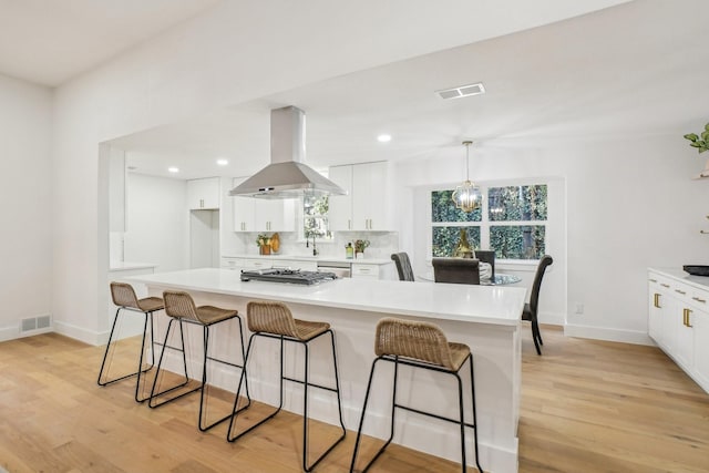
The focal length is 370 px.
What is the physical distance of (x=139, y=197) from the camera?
6605mm

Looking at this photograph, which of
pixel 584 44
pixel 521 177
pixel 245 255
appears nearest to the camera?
pixel 584 44

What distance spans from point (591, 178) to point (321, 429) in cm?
413

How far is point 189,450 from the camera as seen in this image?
218 cm

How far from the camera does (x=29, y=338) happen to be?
4.51 meters

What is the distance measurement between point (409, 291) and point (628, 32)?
1940mm

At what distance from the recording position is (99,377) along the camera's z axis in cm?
314

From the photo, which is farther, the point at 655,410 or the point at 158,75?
the point at 158,75

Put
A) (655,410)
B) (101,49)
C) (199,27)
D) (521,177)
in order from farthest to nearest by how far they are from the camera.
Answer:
(521,177)
(101,49)
(199,27)
(655,410)

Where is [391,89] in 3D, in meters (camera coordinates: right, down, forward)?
(0.27, -1.09, 2.72)

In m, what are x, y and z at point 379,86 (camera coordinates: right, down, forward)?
(0.18, -1.09, 2.68)

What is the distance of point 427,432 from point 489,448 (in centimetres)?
35

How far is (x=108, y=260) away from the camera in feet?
14.2

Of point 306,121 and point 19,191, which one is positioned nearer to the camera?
point 306,121

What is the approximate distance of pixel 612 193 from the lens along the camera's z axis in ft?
14.1

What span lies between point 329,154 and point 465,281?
2.61 m

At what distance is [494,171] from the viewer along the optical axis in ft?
16.3

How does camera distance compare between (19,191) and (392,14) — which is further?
(19,191)

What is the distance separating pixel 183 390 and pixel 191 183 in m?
5.17

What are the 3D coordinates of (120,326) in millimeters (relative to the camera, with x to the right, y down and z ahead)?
(-2834, 1085, 4449)

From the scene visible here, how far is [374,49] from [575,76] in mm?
1380

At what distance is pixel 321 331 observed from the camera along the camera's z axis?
231cm

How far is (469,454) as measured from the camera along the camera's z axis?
2.03 meters
